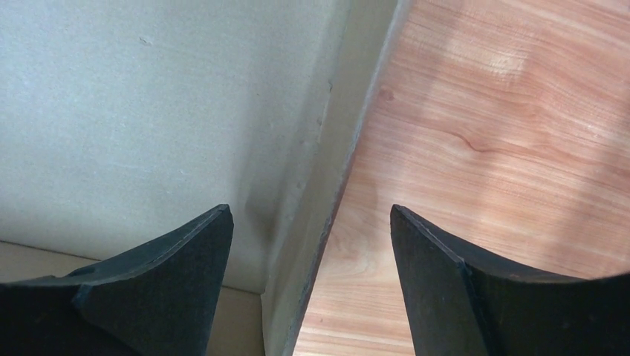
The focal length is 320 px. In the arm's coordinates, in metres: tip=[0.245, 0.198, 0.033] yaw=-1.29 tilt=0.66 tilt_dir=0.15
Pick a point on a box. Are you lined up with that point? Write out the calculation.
Box: pixel (184, 107)
Going straight down, the gripper lands at: (297, 207)
Offset right in the image ≈ -0.053 m
Offset up in the image ≈ 0.050 m
Image right, in the arm's axes = (cos(yaw), sin(yaw)) = (cos(-1.29), sin(-1.29)) = (0.277, -0.961)
Image up, in the arm's axes = (-sin(yaw), cos(yaw)) = (0.961, 0.277)
Move = offset right × image right + offset up × image up = -0.053 × (0.277, -0.961) + 0.050 × (0.961, 0.277) = (0.033, 0.065) m
New position = tip + move = (0.245, 0.198) + (0.033, 0.065) = (0.278, 0.263) m
Length of the move = √(0.033² + 0.065²) = 0.073 m
Lined up (within 0.02 m)? 0.073 ≥ 0.02, so no
